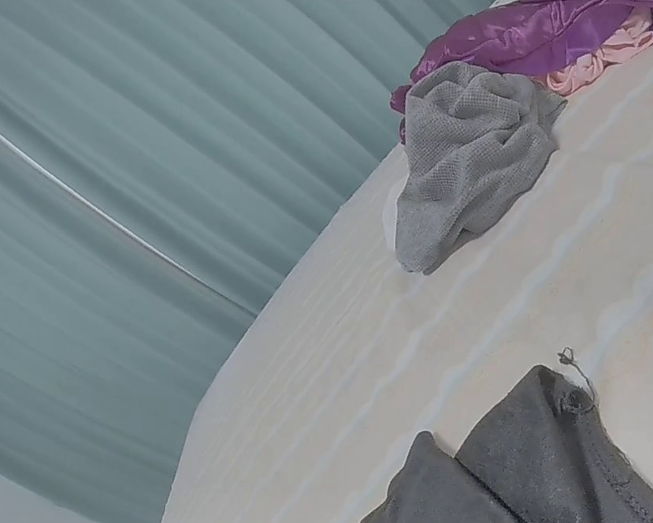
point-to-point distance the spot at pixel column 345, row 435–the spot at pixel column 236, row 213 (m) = 1.43
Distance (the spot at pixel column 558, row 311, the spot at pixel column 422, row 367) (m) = 0.12
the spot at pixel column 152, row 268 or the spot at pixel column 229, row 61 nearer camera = spot at pixel column 229, row 61
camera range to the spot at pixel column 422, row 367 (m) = 0.28
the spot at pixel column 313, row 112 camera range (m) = 1.57
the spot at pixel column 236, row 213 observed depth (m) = 1.67
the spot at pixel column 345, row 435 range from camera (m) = 0.32
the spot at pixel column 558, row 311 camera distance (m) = 0.20
